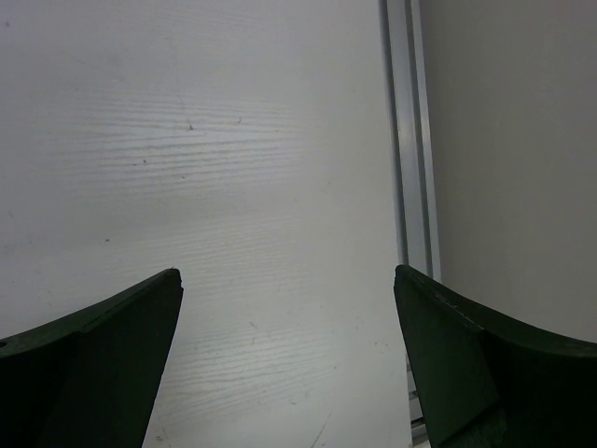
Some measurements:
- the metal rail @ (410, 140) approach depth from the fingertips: 0.219 metres
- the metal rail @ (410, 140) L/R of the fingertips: Right
